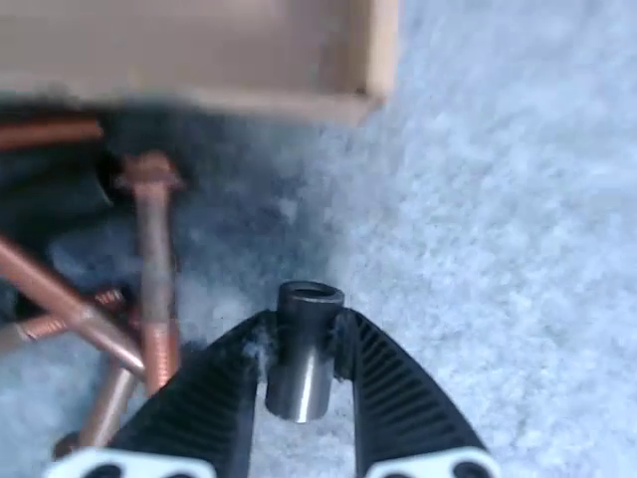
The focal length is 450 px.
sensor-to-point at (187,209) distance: 13.2 cm.
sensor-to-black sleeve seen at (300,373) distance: 11.5 cm.
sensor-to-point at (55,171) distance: 11.9 cm.
